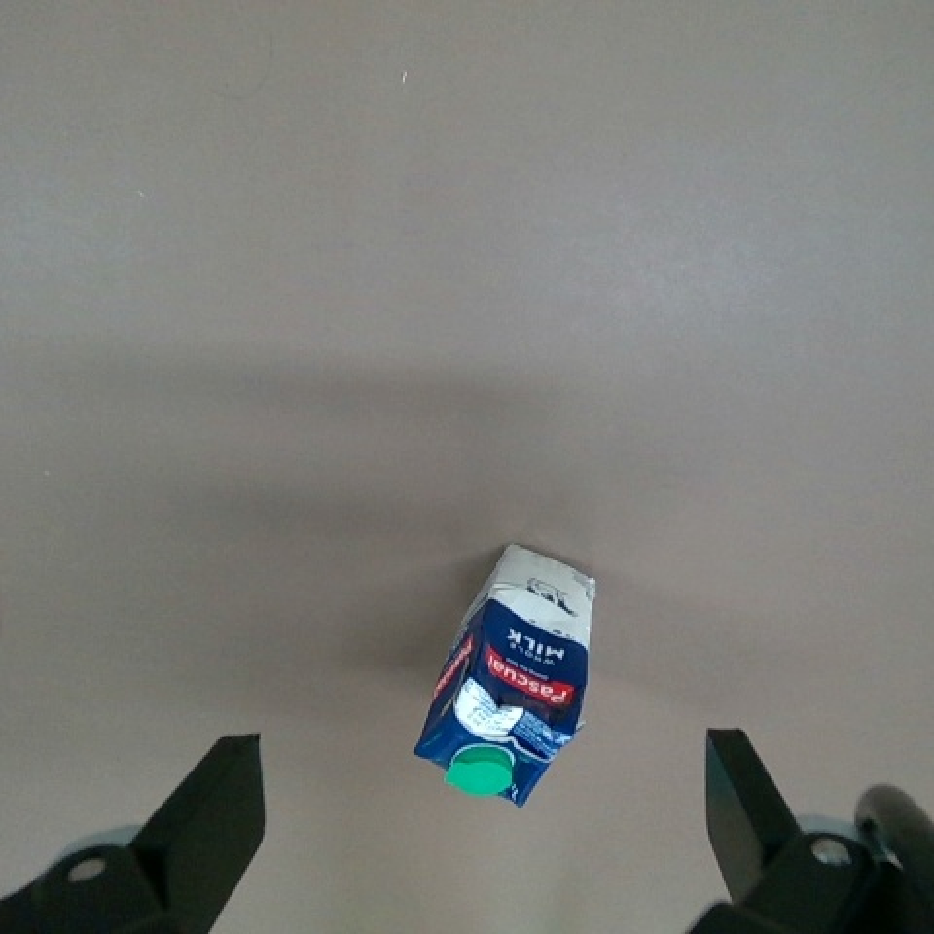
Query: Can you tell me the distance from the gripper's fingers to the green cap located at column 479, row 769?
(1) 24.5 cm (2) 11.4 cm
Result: (1) 24.5 cm
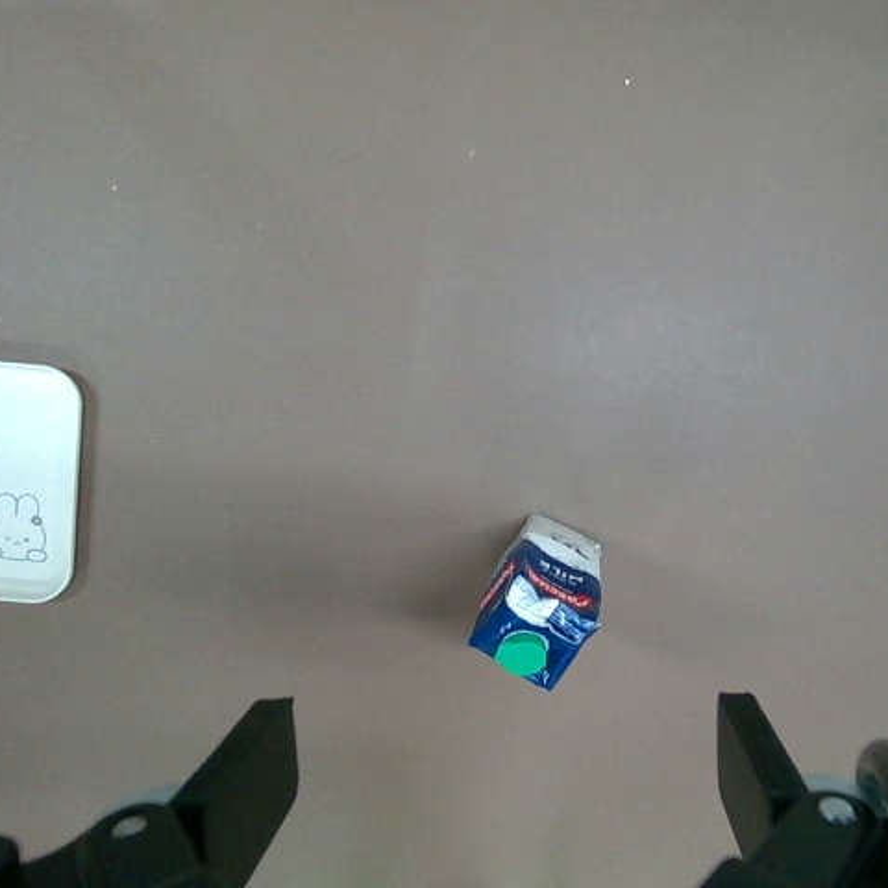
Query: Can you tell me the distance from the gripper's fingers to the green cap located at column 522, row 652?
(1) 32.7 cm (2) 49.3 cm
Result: (1) 32.7 cm
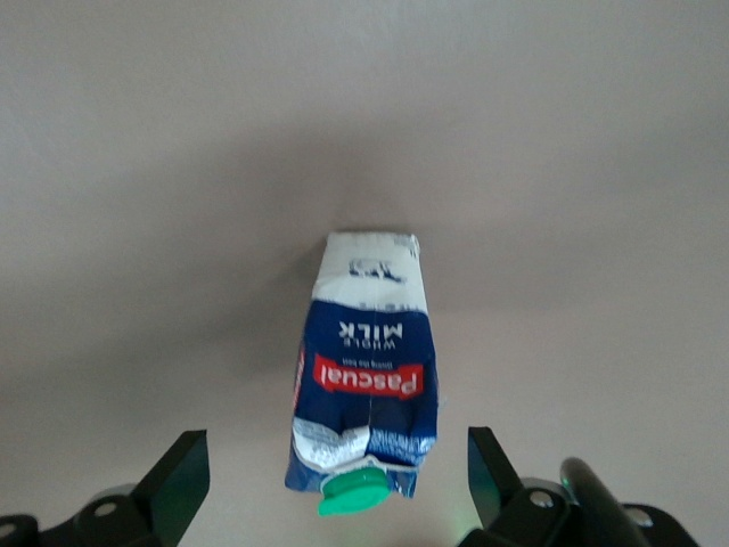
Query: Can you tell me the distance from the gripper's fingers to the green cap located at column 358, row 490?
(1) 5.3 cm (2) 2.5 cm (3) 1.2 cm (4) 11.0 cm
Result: (1) 5.3 cm
